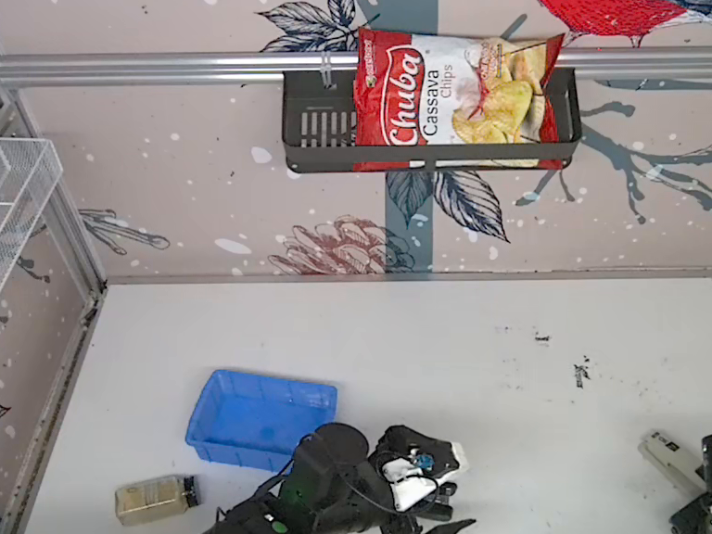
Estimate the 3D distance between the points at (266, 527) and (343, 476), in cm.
8.6
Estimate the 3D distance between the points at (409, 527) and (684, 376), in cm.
61.4
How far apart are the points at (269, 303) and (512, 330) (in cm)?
43.3
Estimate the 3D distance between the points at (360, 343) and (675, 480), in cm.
52.6
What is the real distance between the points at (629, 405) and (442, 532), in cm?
48.4
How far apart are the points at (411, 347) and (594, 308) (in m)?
0.345
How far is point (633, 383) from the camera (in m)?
1.086
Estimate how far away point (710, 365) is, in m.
1.114
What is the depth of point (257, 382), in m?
1.036
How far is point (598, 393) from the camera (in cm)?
108.3
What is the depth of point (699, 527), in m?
0.801
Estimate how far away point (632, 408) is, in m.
1.056
